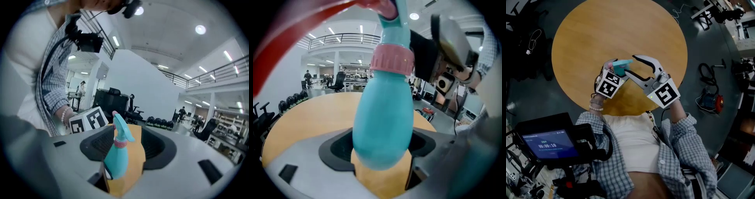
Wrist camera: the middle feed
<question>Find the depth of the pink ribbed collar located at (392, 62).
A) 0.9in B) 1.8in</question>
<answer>B</answer>
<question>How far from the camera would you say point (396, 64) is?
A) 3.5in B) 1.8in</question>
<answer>B</answer>
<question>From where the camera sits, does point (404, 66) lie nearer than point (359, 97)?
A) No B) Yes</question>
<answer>B</answer>
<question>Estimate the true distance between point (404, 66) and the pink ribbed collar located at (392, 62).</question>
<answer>0.5in.</answer>
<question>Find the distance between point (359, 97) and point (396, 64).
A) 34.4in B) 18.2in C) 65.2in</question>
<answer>B</answer>
